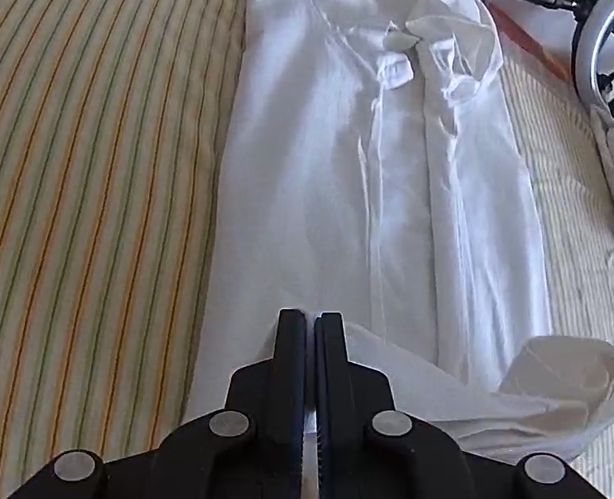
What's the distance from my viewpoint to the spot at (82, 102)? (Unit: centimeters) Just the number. 19.5
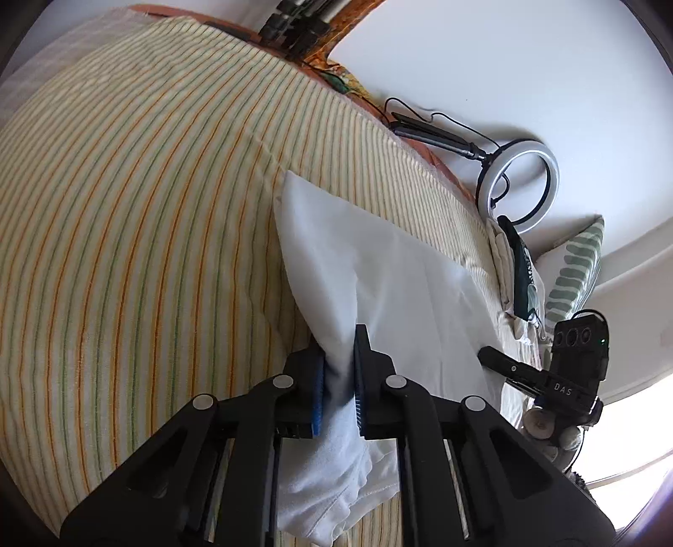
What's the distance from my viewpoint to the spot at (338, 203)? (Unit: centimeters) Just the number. 16.6
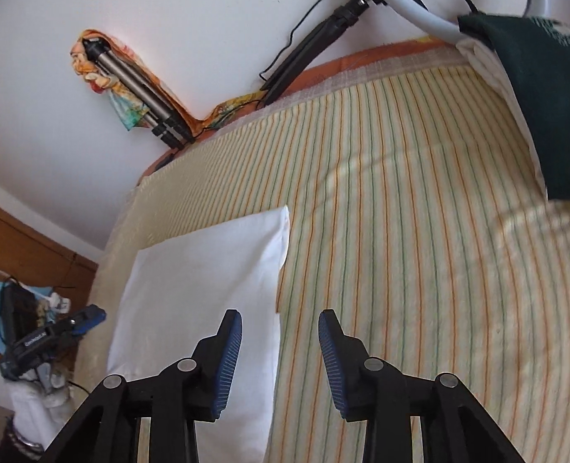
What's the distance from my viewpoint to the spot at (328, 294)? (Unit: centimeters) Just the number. 15.3
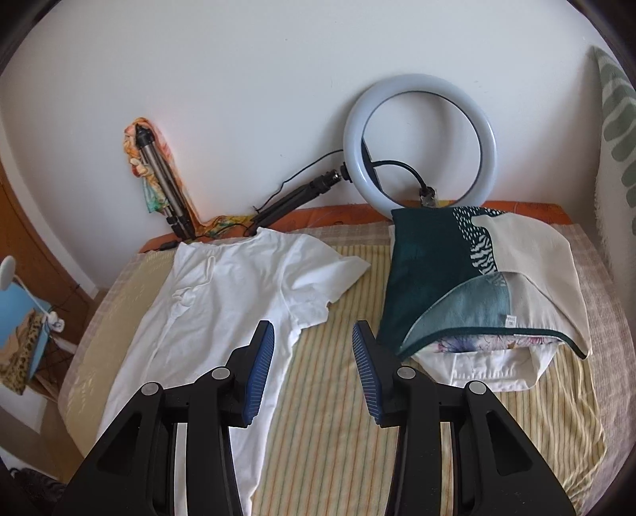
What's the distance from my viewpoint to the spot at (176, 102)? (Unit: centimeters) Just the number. 35.6
